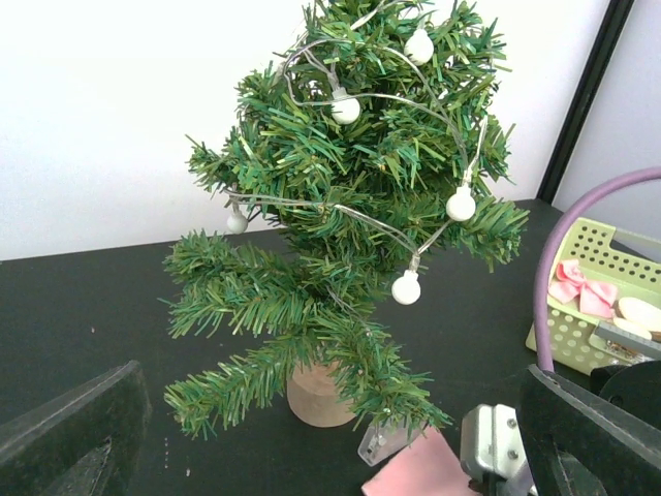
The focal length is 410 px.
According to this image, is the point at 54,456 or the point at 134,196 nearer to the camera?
the point at 54,456

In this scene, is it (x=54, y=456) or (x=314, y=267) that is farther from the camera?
(x=314, y=267)

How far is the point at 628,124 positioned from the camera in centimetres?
80.2

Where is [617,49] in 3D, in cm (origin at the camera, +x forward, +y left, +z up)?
(80.0, -56.7, 40.5)

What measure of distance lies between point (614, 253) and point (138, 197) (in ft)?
2.510

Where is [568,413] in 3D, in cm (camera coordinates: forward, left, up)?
(7.5, -4.4, -3.0)

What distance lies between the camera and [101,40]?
0.506 metres

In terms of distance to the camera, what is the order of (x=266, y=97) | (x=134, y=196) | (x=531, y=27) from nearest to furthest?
(x=266, y=97), (x=134, y=196), (x=531, y=27)

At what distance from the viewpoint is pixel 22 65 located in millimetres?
489

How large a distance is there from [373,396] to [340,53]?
171 millimetres

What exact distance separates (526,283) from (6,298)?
73.6cm

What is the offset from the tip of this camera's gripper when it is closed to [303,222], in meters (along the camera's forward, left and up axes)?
(0.107, 0.015, 0.047)

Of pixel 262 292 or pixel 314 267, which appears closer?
pixel 314 267

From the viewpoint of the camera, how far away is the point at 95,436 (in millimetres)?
76

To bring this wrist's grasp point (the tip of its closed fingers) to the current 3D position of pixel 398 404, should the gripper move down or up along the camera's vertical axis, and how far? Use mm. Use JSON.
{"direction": "down", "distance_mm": 43}

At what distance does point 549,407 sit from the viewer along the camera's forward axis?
3.20 inches

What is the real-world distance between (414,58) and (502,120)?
703mm

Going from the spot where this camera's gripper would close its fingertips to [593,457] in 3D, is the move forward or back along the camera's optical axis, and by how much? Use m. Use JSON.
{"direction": "back", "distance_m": 0.027}

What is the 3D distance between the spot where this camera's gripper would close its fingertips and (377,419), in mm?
120

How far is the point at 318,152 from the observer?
20.9 cm

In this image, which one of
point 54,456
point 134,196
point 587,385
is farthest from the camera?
point 134,196

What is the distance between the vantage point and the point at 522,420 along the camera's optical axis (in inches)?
3.69

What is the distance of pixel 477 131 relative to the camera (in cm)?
22.1

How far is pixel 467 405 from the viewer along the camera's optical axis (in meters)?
0.431

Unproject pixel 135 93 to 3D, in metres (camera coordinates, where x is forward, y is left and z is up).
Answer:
(0.550, 0.270, 0.217)

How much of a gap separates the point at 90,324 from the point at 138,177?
235mm

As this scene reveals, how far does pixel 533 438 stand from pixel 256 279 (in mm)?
236
